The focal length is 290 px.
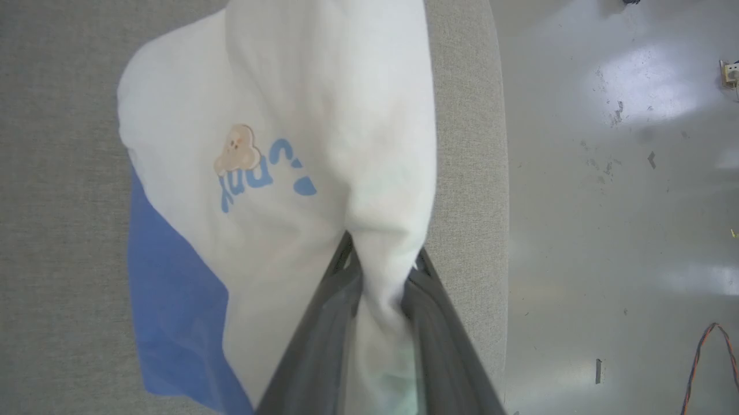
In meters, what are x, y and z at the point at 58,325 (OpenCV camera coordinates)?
(-0.149, 0.057, 0.128)

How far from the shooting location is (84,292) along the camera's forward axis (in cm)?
13.3

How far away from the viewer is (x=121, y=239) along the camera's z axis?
14.1 cm

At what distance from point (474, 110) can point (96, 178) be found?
0.886 ft

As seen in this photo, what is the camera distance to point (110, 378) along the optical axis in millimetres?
138

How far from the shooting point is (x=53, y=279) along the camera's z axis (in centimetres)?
12.8

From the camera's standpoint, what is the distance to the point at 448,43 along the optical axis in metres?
0.240

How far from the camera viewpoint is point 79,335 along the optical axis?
0.133 metres

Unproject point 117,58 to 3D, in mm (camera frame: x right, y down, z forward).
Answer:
(-135, -80, 145)

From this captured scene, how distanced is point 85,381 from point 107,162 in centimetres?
11.1

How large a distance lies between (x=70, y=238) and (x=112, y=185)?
0.031 meters

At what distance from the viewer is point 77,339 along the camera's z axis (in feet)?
0.434

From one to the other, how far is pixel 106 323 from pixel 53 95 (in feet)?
0.390

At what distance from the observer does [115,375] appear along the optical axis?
139 mm

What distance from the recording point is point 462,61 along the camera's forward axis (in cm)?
24.6

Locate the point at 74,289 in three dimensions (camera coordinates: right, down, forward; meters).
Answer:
(-0.143, 0.040, 0.131)

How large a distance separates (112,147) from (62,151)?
0.072 ft
